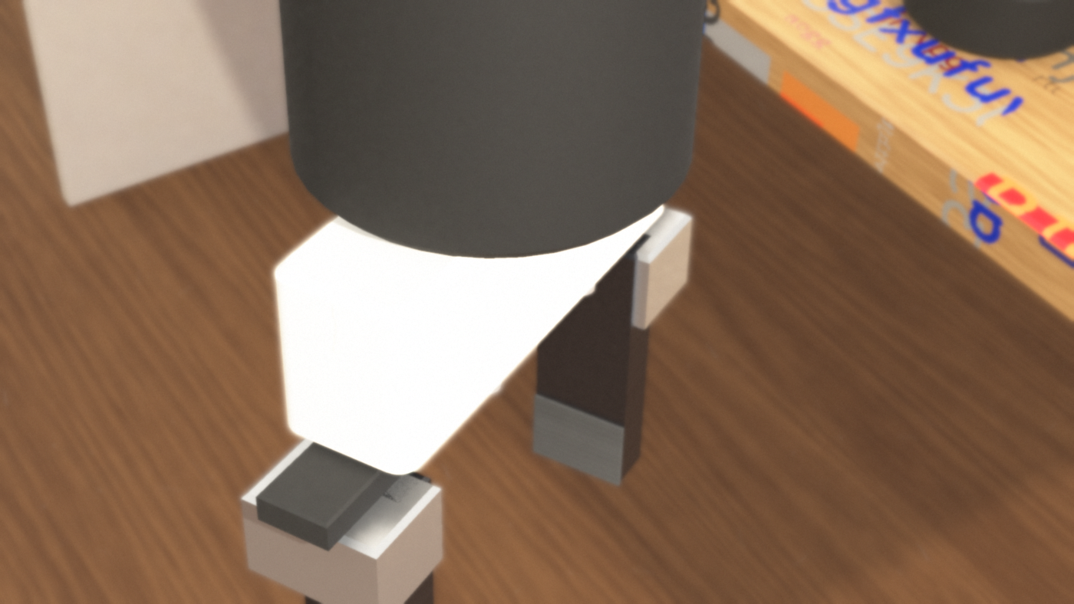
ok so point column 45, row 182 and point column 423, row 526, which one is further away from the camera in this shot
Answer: Point column 45, row 182.
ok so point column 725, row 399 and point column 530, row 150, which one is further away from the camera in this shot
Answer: Point column 725, row 399.
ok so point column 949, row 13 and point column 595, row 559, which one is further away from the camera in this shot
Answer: Point column 595, row 559.
